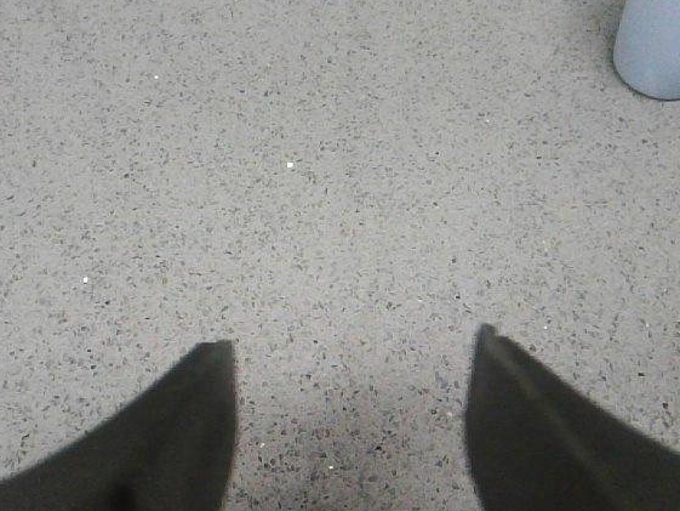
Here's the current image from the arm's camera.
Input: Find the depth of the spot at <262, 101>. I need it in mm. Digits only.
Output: 335
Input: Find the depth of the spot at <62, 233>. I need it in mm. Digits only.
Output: 297
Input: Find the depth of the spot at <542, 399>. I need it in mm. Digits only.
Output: 89
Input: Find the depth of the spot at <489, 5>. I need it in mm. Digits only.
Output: 372
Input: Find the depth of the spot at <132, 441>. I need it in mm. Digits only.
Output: 81
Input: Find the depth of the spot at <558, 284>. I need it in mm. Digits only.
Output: 288
